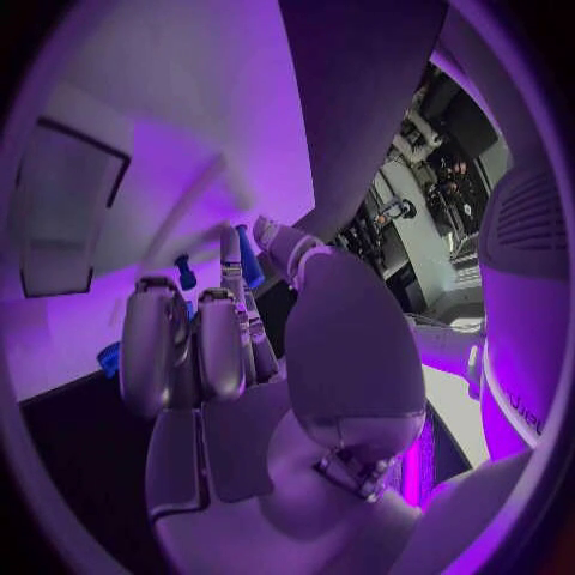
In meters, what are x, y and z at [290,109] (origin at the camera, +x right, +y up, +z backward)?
(0.004, 0.082, -0.073)

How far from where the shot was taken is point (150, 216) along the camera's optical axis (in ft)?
0.229

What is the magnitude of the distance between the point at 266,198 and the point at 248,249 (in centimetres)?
4.1

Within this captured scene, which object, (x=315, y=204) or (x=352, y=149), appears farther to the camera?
(x=315, y=204)

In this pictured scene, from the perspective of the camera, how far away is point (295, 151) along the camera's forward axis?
10.6 centimetres

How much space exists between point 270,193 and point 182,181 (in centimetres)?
7.8

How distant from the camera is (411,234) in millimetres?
2240

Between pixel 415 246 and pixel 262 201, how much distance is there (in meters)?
3.184

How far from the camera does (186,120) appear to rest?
47 mm

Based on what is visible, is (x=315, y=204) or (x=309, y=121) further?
(x=315, y=204)

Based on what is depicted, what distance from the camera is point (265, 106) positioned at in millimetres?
63

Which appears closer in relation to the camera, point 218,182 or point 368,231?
point 218,182

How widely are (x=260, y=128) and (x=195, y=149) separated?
37 millimetres

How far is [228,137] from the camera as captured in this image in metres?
0.067

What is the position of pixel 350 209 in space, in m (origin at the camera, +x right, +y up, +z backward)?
(0.170, 0.159, -0.378)

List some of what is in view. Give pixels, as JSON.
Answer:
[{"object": "board", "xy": [180, 119]}]

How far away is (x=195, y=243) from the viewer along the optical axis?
118 mm

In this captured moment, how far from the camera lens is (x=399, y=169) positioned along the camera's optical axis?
6.646 ft
